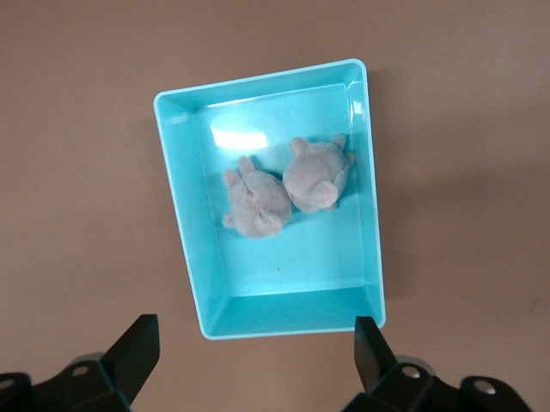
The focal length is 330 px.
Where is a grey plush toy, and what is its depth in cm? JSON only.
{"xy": [260, 212], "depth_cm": 42.7}
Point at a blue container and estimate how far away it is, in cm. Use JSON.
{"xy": [302, 281], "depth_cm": 52.4}
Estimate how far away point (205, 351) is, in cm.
57.1
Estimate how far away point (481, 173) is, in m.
0.458
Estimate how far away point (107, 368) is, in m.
0.115
